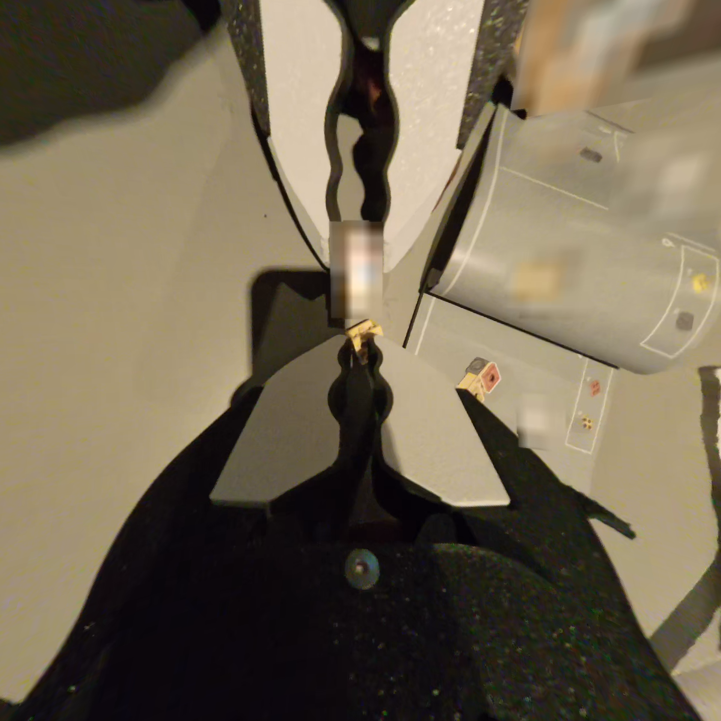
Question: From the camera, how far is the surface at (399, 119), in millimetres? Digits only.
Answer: 105

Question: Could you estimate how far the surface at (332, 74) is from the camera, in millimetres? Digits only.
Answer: 101

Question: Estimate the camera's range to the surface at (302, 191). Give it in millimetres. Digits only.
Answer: 123

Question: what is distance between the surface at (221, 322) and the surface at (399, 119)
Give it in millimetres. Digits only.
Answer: 114

